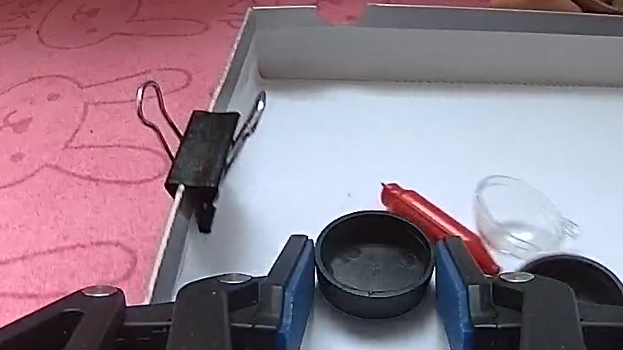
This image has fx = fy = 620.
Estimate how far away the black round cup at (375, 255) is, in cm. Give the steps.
True size ≈ 3.0 cm
Edges: (375, 211), (375, 319)
Size in pixels = 319 - 211 = 108 px
Depth = focal length * true size / size in pixels = 620 * 3.0 / 108 = 17.2 cm
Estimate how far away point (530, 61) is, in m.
0.26
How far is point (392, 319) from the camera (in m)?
0.16
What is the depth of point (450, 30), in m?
0.25
